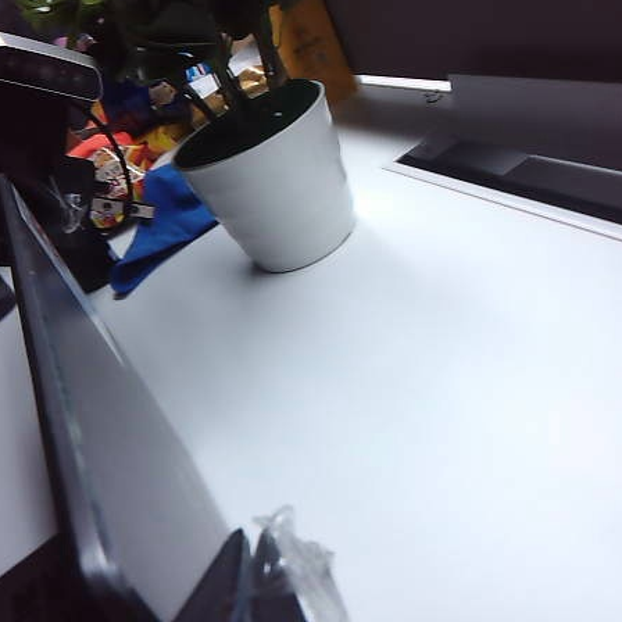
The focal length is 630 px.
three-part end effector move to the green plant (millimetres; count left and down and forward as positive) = (103, -14, 401)
